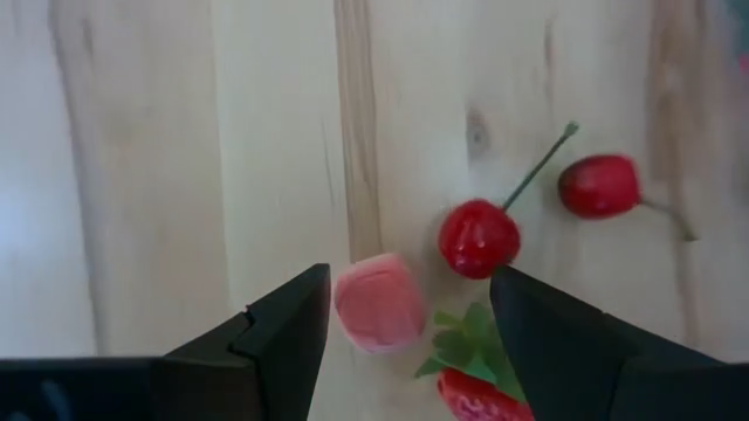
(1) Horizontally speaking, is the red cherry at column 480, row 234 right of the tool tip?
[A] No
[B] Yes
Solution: [B] Yes
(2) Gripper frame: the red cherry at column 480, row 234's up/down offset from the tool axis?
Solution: Up: 0.9 centimeters.
